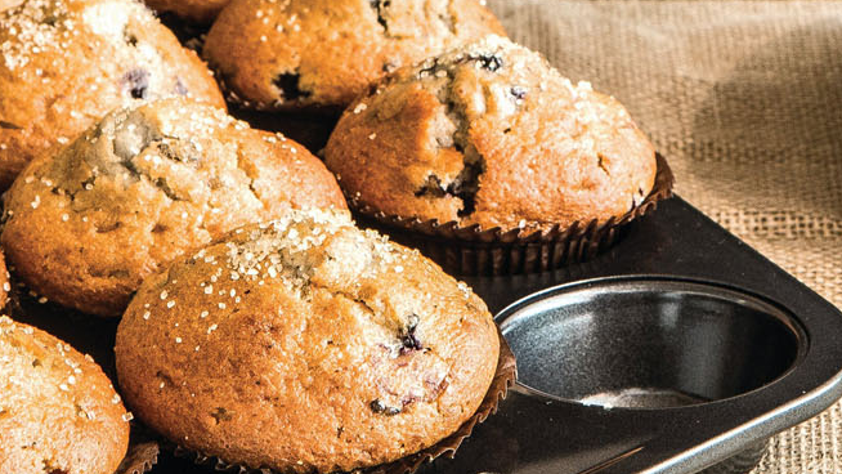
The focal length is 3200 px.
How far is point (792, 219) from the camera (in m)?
0.91
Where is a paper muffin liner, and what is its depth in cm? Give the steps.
Location: (518, 242)
Edge pixels: (359, 218), (671, 193)
Span in the image = √((671 − 359)² + (218 − 193)²) = 313 px
True span ≈ 7.8 cm
Distance = focal length × true span / span in the image = 3200 × 7.8 / 313 = 79.7 cm
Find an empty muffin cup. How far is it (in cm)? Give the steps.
Location: (653, 352)
Edge pixels: (500, 325), (782, 374)
Span in the image = √((782 − 500)² + (374 − 325)²) = 286 px
True span ≈ 7.1 cm
Distance = focal length × true span / span in the image = 3200 × 7.1 / 286 = 79.4 cm
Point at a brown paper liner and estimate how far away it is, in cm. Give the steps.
Location: (386, 468)
Edge pixels: (191, 459), (515, 381)
Span in the image = √((515 − 191)² + (459 − 381)²) = 333 px
True span ≈ 7.2 cm
Distance = focal length × true span / span in the image = 3200 × 7.2 / 333 = 69.2 cm
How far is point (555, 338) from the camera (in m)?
0.80
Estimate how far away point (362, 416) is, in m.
0.70
